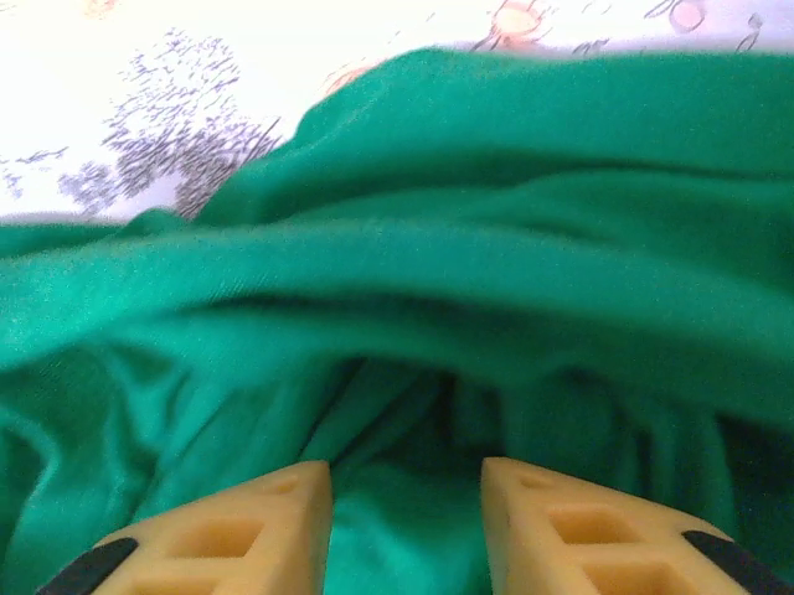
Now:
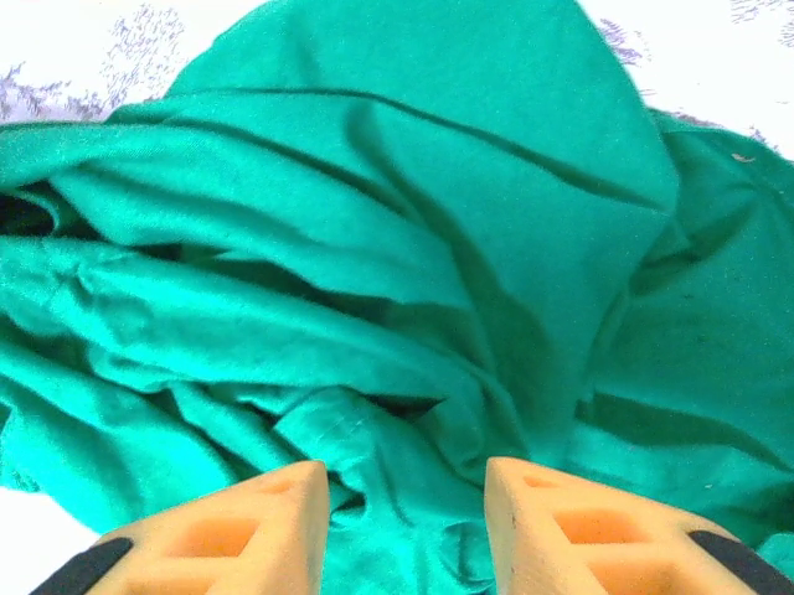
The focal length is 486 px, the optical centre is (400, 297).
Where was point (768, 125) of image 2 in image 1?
out of view
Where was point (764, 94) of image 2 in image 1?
out of view
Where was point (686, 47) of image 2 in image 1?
out of view
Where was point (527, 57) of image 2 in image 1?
out of view
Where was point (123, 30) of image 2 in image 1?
[141, 72]
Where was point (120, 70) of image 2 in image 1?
[139, 137]
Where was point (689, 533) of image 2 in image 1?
on the gripper
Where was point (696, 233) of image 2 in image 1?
out of view
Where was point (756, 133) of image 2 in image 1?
out of view
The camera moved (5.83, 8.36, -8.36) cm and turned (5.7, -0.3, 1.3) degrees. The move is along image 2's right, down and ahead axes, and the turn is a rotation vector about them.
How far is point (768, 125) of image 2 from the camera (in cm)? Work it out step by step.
Same point in image 1: out of view, so can't triangulate
Depth ~ 20.5 cm
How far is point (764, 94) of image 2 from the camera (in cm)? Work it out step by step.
Same point in image 1: out of view, so can't triangulate
Depth ~ 20.6 cm
